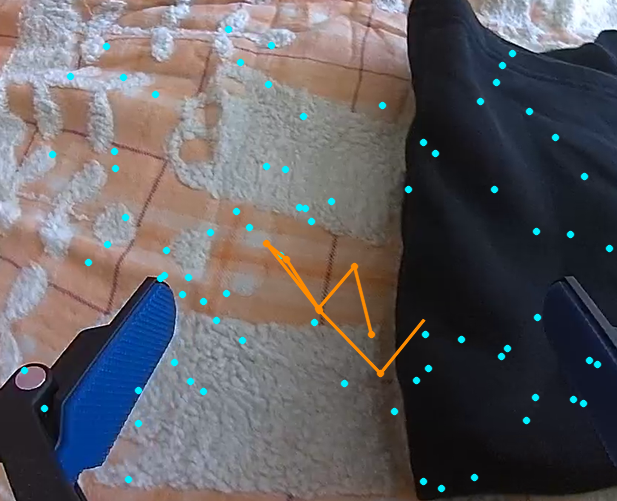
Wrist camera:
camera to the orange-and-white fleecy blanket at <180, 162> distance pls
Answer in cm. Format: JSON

{"result_cm": 19.5}

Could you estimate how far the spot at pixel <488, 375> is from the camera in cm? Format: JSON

{"result_cm": 12.8}

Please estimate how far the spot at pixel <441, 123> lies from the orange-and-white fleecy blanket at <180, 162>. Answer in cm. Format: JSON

{"result_cm": 11.3}

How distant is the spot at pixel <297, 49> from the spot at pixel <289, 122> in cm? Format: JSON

{"result_cm": 5.1}

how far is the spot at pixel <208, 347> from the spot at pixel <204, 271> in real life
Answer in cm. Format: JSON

{"result_cm": 3.0}

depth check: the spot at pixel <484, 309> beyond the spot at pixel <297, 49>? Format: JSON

{"result": false}

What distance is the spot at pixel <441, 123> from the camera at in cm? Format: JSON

{"result_cm": 16.5}

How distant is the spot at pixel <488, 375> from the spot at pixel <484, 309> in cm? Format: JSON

{"result_cm": 2.3}

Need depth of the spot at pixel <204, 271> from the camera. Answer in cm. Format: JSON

{"result_cm": 17.3}

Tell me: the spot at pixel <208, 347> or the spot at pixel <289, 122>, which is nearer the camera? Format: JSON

{"result": "spot at pixel <208, 347>"}

